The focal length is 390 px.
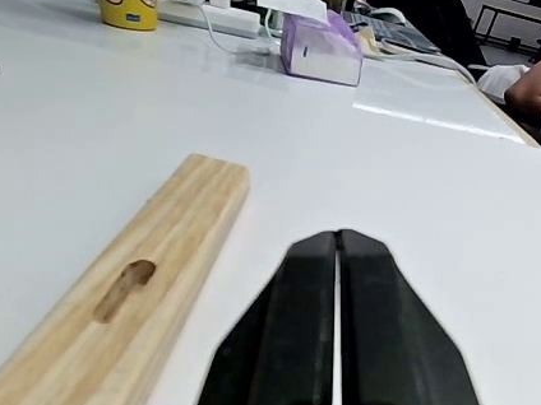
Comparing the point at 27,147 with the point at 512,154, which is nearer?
the point at 27,147

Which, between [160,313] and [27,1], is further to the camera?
[27,1]

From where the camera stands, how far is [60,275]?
0.170 meters

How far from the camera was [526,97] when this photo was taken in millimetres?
969

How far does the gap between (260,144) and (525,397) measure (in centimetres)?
23.8

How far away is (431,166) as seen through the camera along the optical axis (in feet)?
1.073

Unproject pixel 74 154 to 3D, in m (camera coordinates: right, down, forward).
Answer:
(-0.115, -0.028, 0.255)

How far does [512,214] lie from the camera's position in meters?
0.270

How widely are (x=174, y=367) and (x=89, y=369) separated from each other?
0.104 feet

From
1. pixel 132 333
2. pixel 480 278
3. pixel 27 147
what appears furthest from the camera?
pixel 27 147

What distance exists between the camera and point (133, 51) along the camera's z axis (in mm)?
477

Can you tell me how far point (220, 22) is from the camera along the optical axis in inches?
26.02

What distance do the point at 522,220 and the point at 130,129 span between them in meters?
0.292

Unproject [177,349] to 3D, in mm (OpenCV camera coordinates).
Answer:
(-33, 54, 144)

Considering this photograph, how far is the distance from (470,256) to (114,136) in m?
0.245

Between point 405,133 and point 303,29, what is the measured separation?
196mm

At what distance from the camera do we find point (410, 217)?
24.7cm

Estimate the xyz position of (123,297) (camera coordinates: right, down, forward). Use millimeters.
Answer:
(-49, 32, 138)

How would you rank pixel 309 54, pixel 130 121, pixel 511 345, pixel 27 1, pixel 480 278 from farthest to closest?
pixel 27 1 → pixel 309 54 → pixel 130 121 → pixel 480 278 → pixel 511 345

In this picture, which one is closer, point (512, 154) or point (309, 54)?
point (512, 154)

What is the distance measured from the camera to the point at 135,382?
11.2 centimetres

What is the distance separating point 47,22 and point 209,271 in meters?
0.482

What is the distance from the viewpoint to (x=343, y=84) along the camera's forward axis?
52.4 centimetres
